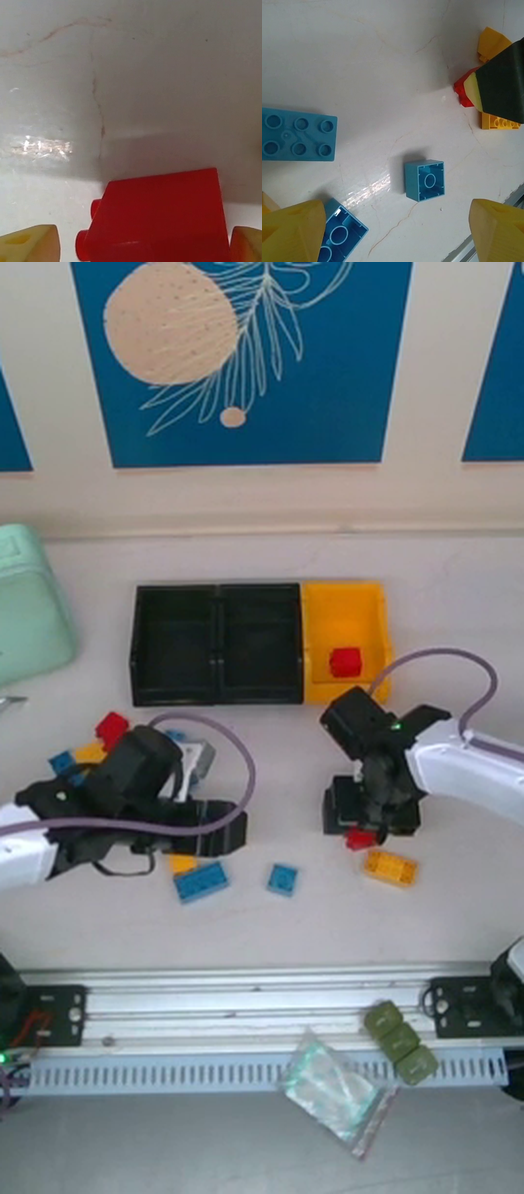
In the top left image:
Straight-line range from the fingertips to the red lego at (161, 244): 0.6 in.
